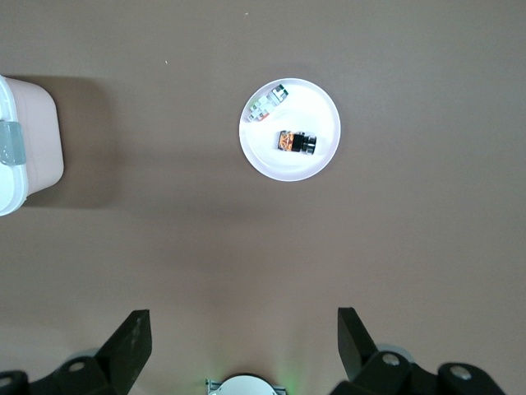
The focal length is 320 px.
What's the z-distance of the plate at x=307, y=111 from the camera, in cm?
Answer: 57.9 cm
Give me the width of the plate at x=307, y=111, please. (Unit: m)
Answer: 0.185 m
